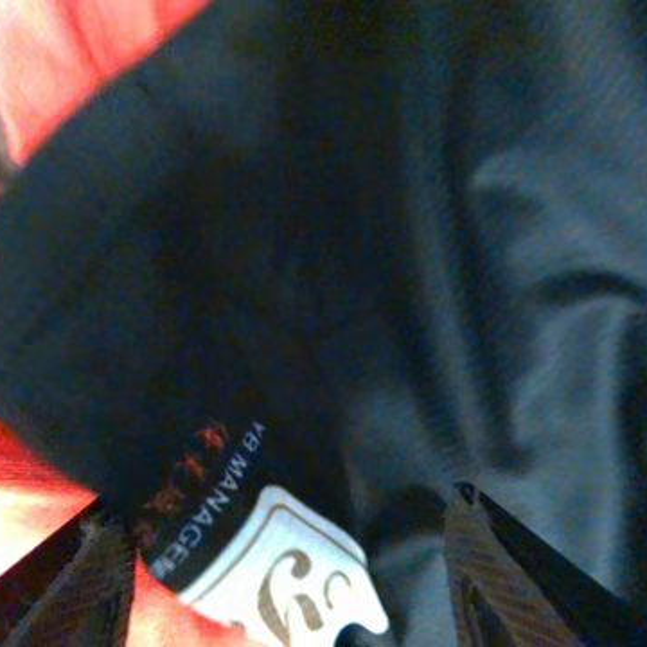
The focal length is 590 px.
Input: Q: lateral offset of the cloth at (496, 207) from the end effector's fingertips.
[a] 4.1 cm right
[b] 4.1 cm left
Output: [a] 4.1 cm right
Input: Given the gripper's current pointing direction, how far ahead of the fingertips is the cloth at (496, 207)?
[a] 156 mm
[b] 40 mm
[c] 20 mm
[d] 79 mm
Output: [b] 40 mm
